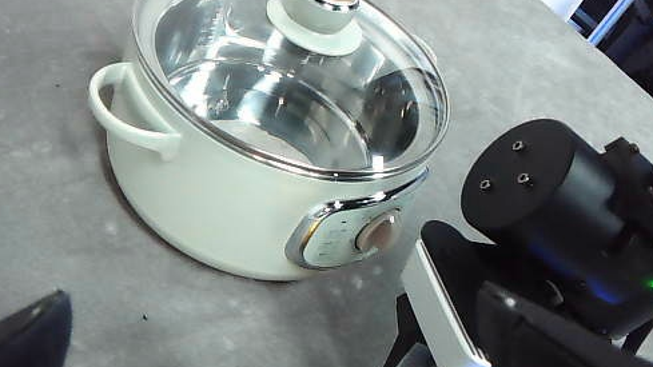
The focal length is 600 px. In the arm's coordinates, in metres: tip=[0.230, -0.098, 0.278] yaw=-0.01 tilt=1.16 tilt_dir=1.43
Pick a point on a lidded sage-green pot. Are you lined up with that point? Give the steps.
Lidded sage-green pot: at (241, 199)
Where the gripper would land if it went straight down: below the image
Gap right in the image ≈ 0.027 m
Gap up in the image ≈ 0.189 m
Image right, in the arm's axes = (cos(yaw), sin(yaw)) = (cos(-0.01), sin(-0.01)) = (1.000, -0.010)
Image up, in the arm's axes = (-sin(yaw), cos(yaw)) = (0.010, 1.000)
Move = gap right × image right + gap up × image up = 0.027 × (1.000, -0.010) + 0.189 × (0.010, 1.000) = (0.029, 0.189) m
Goal = tip + move = (0.230, -0.098) + (0.029, 0.189) = (0.259, 0.091) m
Distance to move = √(0.029² + 0.189²) = 0.191 m
Lined up (within 0.02 m)? 0.191 ≥ 0.02, so no
